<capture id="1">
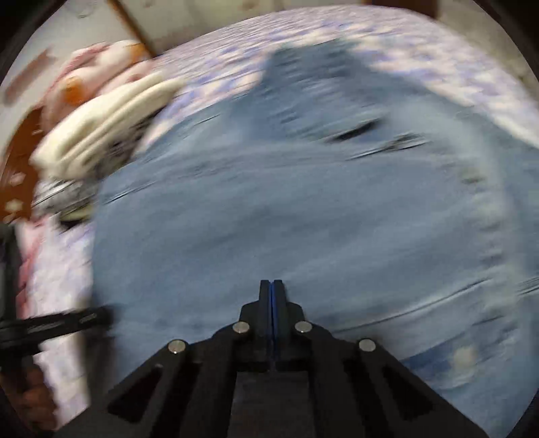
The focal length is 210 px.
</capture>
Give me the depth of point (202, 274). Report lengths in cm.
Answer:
~13.7 cm
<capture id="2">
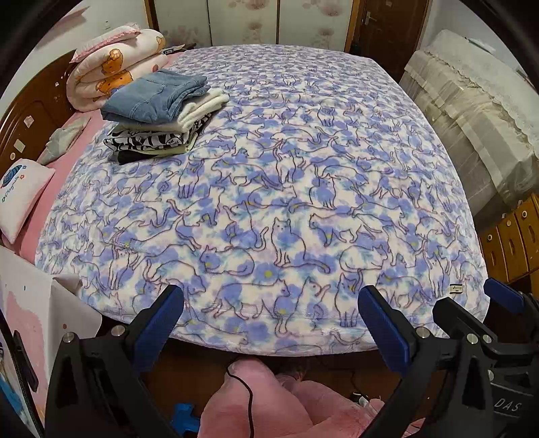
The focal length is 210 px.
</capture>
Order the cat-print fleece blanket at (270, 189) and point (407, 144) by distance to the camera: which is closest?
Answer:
The cat-print fleece blanket at (270, 189)
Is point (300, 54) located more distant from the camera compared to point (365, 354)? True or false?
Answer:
True
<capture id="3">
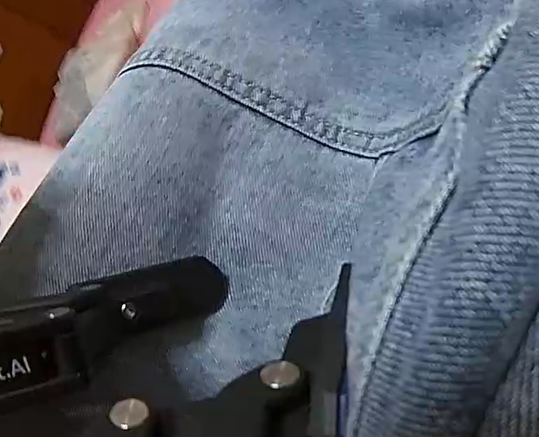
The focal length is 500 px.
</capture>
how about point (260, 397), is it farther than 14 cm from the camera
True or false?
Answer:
False
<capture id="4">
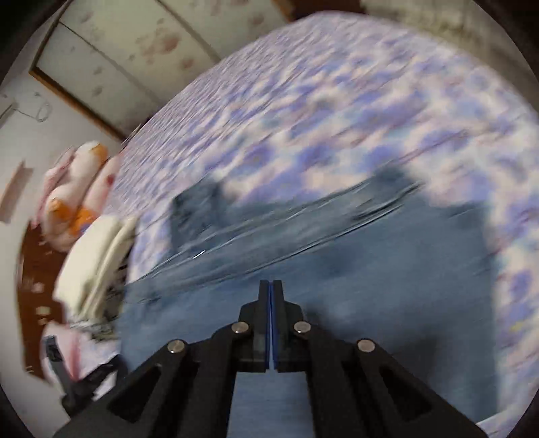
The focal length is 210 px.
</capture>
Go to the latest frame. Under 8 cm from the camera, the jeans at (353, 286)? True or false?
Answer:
False
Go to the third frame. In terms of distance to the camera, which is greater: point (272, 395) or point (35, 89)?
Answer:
Point (35, 89)
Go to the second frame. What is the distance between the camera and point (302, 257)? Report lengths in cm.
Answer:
~38.6 cm
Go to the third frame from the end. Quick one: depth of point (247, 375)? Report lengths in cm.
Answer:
~32.8 cm
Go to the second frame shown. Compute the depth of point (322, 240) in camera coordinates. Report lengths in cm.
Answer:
~40.0 cm
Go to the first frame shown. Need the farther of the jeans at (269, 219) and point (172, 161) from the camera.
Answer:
Point (172, 161)
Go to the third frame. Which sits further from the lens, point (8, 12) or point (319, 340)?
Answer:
Point (8, 12)
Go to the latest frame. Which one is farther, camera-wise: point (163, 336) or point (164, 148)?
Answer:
Point (164, 148)
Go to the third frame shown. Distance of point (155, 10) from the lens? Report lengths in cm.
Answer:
~106.4 cm
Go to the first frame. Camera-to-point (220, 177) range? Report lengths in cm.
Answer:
~16.6 cm
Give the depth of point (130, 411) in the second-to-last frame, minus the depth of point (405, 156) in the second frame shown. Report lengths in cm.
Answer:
-44.1 cm
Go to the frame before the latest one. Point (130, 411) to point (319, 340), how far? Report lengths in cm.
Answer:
~3.9 cm
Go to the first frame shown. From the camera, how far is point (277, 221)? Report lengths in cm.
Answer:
~13.5 cm
